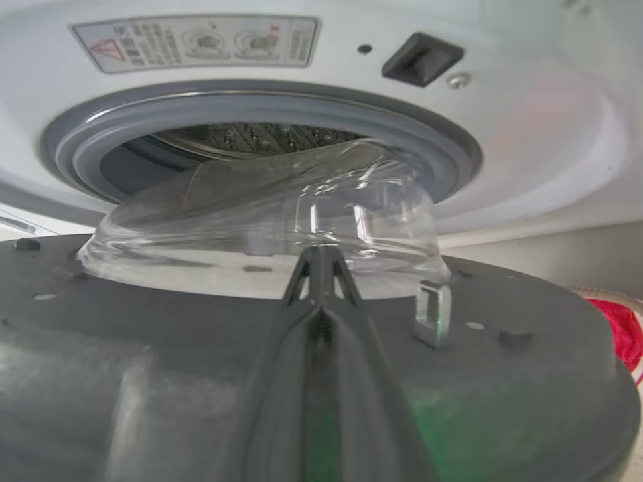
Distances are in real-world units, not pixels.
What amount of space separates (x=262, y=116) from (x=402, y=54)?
7.3 centimetres

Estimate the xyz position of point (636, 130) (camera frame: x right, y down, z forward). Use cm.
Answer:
(15.9, -5.6, 16.3)

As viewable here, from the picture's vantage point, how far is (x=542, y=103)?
0.154 metres

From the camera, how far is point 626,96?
0.134 m

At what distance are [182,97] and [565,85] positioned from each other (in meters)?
0.170

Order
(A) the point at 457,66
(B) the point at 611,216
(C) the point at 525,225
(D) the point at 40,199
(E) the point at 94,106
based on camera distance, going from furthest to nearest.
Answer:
(C) the point at 525,225 → (B) the point at 611,216 → (D) the point at 40,199 → (E) the point at 94,106 → (A) the point at 457,66

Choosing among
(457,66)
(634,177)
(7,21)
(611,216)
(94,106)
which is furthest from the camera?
(611,216)

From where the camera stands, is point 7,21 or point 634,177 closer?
point 7,21

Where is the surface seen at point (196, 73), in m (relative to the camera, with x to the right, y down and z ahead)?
(-0.054, -0.072, 0.140)

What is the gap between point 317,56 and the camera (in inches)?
5.13

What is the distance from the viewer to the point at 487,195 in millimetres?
302

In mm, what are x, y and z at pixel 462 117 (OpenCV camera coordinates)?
(74, -65, 175)

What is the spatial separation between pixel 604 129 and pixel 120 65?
0.233 meters

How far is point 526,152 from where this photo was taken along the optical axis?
21.3 centimetres

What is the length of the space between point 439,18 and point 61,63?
144 millimetres

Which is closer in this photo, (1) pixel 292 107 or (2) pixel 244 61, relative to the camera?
(2) pixel 244 61

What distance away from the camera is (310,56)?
130 mm

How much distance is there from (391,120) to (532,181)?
0.160 meters

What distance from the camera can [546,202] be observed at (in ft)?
0.994

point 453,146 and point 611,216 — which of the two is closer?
point 453,146

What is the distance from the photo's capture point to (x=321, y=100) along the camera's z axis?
6.34 inches

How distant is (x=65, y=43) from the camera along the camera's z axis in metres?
0.115

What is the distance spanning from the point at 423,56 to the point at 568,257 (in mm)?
514
